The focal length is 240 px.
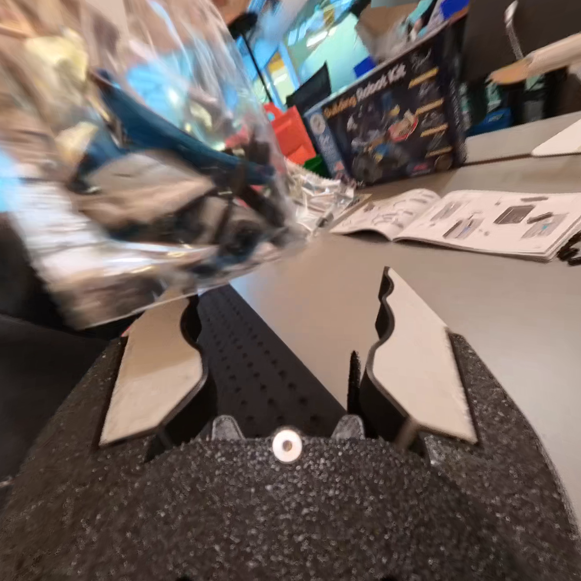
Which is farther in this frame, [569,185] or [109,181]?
[569,185]

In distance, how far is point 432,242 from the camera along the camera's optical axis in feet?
1.117

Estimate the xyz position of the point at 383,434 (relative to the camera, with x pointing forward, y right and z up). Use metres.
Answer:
(0.070, 0.027, -0.041)

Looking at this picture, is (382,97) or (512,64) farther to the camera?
(382,97)

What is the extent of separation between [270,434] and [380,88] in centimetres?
61.2

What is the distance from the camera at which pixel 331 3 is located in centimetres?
442.5

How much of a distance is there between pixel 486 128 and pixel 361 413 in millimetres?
2414

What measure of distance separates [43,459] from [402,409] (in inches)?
3.27

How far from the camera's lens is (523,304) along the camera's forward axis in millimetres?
213

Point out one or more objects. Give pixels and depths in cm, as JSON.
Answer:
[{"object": "open booklet", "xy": [471, 219], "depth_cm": 32.7}, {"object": "dark printed kit box", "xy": [393, 126], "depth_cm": 50.8}]

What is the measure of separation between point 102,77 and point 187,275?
0.056 meters

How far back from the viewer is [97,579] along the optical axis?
36 mm

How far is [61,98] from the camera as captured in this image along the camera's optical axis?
0.060m

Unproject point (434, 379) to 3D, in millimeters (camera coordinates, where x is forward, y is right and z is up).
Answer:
(70, 41, -25)

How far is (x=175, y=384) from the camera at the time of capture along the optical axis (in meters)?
0.068

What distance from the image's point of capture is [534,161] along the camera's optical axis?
0.382 m

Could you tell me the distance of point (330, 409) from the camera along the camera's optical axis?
0.651 feet
